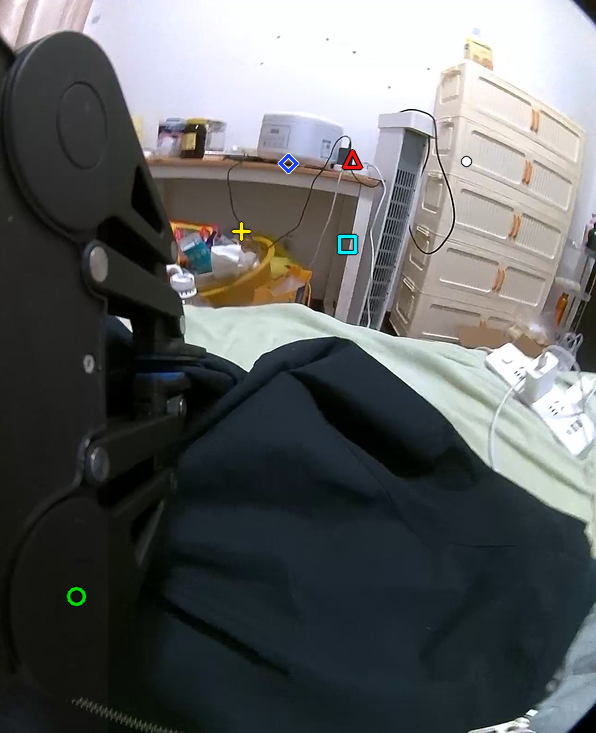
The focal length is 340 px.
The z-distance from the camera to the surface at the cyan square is one thousand one hundred ninety-five millimetres.
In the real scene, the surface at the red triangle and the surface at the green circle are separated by one thousand two hundred seventy-one millimetres, point to point.
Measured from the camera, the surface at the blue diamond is one thousand fifteen millimetres away.
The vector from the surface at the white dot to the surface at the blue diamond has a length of seven hundred five millimetres.
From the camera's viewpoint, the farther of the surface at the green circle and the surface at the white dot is the surface at the white dot.
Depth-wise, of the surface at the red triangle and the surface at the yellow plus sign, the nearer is the surface at the red triangle.
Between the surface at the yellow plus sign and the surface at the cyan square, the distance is four hundred eleven millimetres.
